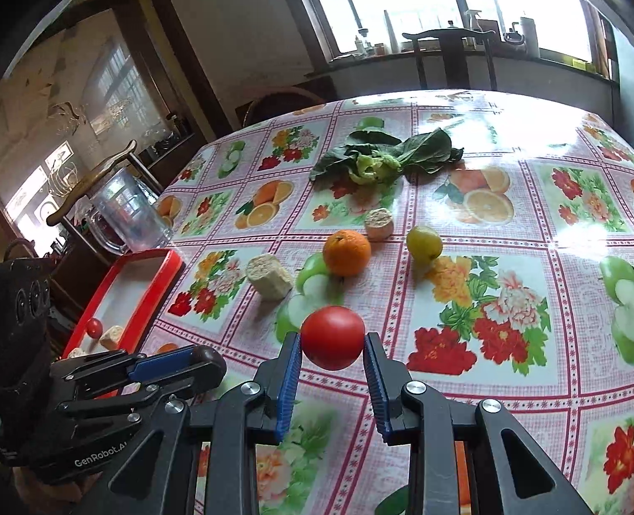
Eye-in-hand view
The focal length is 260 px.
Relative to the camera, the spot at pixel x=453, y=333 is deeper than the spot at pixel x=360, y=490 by 1.8 inches.
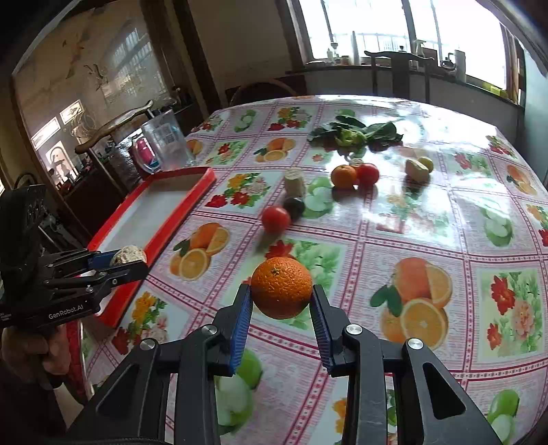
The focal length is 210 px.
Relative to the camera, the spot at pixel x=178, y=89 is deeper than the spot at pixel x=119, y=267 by 42.8 inches.
